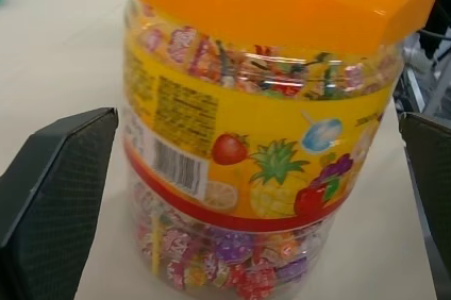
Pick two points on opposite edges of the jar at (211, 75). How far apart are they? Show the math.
True size ≈ 11.8 cm
Opposite edges: (123, 37), (370, 145)
Size in pixels = √((370 − 123)² + (145 − 37)²) = 270 px
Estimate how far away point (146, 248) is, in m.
0.25
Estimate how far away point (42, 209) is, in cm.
6.3
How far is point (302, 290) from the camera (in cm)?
26.7
